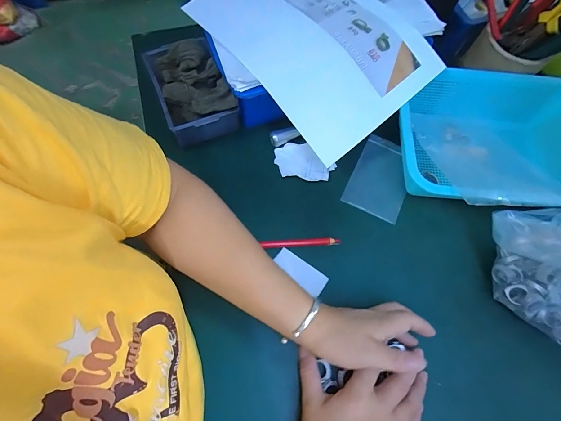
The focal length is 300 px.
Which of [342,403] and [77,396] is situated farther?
[342,403]

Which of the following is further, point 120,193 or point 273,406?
point 273,406

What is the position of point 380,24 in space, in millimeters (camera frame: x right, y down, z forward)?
(129, -240, 379)

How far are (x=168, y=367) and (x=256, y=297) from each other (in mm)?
93

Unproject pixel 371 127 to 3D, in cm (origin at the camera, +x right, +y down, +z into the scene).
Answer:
(11.4, -10.5, 37.2)

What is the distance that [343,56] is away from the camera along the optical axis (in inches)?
14.63

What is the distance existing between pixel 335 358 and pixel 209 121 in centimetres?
31.0

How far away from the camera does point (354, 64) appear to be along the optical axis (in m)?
0.371

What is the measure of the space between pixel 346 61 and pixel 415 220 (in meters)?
0.227

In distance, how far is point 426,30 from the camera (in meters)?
0.388

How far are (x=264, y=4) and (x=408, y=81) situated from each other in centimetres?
22.7

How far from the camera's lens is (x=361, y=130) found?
0.371 meters

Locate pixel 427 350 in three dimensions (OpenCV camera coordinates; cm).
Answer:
(17.3, 16.4, 34.6)

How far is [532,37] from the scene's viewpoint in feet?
1.265

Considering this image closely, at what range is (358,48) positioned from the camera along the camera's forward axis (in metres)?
0.369

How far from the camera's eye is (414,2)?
1.305 feet

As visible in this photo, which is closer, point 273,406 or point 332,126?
point 273,406

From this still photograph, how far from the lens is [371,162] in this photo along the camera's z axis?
0.431 m

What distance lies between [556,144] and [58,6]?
2.404 metres

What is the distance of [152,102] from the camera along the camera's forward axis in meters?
0.484

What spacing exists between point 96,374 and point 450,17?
595 millimetres

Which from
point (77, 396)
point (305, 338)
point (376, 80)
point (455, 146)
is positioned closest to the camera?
point (77, 396)

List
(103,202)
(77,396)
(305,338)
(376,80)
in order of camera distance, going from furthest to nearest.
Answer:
1. (376,80)
2. (305,338)
3. (103,202)
4. (77,396)
